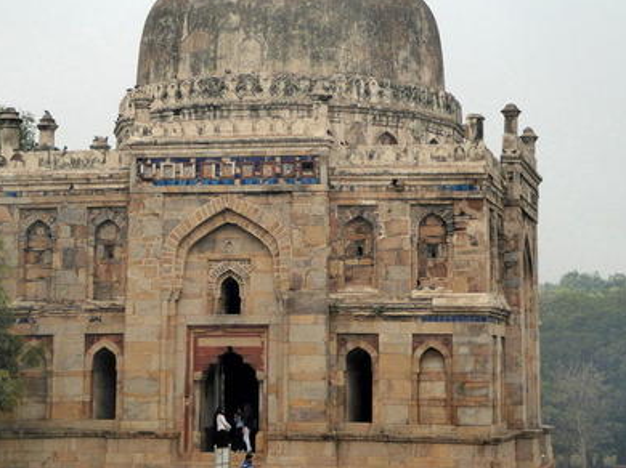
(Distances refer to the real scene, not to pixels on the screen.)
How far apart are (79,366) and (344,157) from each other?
24.6ft

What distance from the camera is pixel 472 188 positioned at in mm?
29910

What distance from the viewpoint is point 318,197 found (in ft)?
98.6

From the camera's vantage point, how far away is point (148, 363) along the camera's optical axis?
30212mm

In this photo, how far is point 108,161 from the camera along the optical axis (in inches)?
1244

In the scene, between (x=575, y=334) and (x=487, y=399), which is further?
(x=575, y=334)

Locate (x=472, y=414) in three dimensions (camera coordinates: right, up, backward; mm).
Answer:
(3328, -3759, -29094)

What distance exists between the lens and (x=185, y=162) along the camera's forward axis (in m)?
30.6

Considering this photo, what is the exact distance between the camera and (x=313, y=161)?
1186 inches

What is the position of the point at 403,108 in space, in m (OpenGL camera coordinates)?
(2.22, 3.09, -34.00)

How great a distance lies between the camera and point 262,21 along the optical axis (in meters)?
33.6

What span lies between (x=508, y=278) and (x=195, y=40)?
379 inches

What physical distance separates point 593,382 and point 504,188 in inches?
1127

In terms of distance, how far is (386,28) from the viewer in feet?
113

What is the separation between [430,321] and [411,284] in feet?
3.01

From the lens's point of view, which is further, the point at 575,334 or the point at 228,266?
the point at 575,334

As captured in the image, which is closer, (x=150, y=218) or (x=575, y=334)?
(x=150, y=218)

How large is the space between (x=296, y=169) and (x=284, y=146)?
1.79 feet

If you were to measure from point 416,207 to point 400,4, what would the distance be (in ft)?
23.8

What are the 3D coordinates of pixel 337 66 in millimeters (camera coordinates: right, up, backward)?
(602, 4059, -33541)

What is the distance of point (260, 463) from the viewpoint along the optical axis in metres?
29.4
